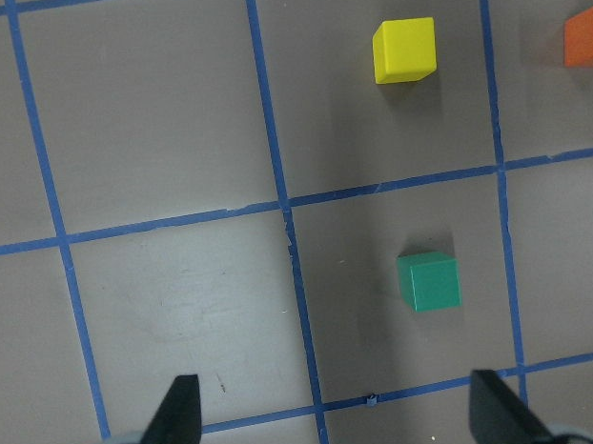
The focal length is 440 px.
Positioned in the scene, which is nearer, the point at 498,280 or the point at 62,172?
the point at 62,172

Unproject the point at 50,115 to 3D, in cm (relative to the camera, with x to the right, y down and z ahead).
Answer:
(-25.5, -11.0, 45.7)

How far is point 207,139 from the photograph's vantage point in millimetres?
469

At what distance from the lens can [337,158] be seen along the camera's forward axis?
1.571 ft

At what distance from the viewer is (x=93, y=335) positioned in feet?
1.588

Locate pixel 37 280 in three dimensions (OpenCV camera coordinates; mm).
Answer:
(-278, 63, 474)

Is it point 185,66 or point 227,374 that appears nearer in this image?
point 185,66

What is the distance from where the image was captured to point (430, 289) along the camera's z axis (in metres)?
0.447

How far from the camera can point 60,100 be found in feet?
1.497

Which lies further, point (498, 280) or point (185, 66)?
point (498, 280)

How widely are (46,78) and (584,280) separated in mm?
631

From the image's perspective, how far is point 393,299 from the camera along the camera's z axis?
0.499 meters

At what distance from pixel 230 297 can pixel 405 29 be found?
1.075 ft

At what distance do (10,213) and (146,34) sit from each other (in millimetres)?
236

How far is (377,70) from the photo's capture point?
0.456 m

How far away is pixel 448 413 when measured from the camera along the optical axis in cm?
51.7

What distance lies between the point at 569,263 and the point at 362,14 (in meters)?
0.363

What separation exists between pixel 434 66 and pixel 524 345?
1.098ft

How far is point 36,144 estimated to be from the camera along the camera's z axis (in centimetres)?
45.9

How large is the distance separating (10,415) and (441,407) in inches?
19.26

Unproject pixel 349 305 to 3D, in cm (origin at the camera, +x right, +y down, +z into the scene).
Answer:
(5.9, 9.4, 49.7)
